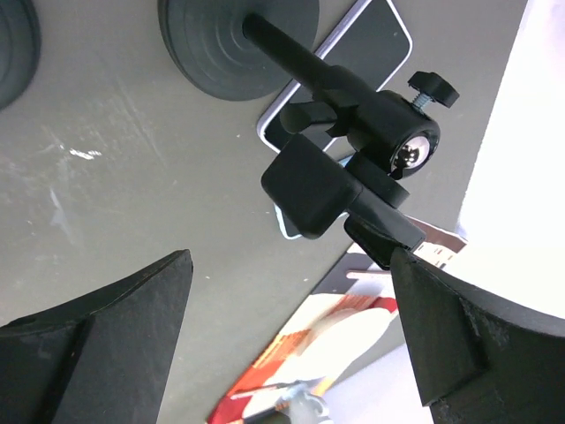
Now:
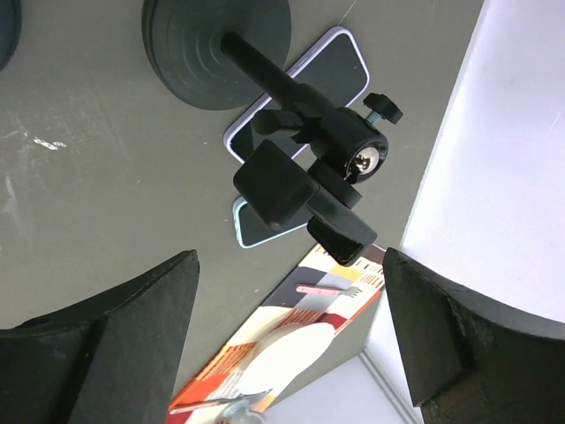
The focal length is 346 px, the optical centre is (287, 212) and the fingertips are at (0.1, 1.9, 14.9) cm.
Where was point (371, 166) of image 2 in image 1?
[420, 158]
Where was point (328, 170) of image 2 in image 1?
[370, 166]
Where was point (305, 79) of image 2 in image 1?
[339, 57]
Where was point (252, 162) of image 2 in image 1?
[281, 165]
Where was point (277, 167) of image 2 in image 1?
[310, 171]
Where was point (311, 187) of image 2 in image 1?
[353, 190]
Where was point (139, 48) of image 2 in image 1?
[159, 45]
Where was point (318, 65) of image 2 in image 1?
[352, 37]
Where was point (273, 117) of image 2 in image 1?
[302, 112]
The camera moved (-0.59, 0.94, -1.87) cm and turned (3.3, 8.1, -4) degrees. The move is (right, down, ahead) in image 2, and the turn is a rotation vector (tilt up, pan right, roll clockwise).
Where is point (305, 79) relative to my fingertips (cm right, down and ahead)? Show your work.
In image 1: (339, 57)
Lens distortion: small
With the camera's turn undone = (339, 57) rotated by (-3.3, -8.1, 4) degrees = (299, 84)
Shift in x = 299 - 305 = -6 px, too small to triangulate
Depth by eye ≈ 31.1 cm
Right of the camera = (x - centre x) · depth / focal length = (305 - 287) · 31.1 / 346 = 1.6 cm
Down from the camera = (y - centre y) · depth / focal length = (79 - 212) · 31.1 / 346 = -12.0 cm
From the fingertips = (right, down, depth) - fingertips = (1.6, -12.0, 31.1) - (0.1, 1.9, 14.9) = (1.5, -13.9, 16.2) cm
Between the fingers? no
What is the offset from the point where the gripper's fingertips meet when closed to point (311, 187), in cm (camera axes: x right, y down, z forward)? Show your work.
In image 1: (353, 190)
Lens distortion: small
With the camera's turn undone = (353, 190) rotated by (-3.3, -8.1, 4) degrees = (304, 213)
Shift in y = 213 - 187 = 26 px
Pixels from centre = 213 - 212 = 1 px
Depth = (focal length · move down - pixels from centre · move ahead) / shift = (346 · 0.94 - 1 · (-1.87)) / 26 = (325.24 - (-1.87)) / 26 = 327.11 / 26 = 12.6 cm
Right of the camera = (x - centre x) · depth / focal length = (311 - 287) · 12.6 / 346 = 0.9 cm
Down from the camera = (y - centre y) · depth / focal length = (187 - 212) · 12.6 / 346 = -0.9 cm
From the fingertips = (right, down, depth) - fingertips = (0.9, -0.9, 12.6) - (0.1, 1.9, 14.9) = (0.8, -2.8, -2.3) cm
Between the fingers? no
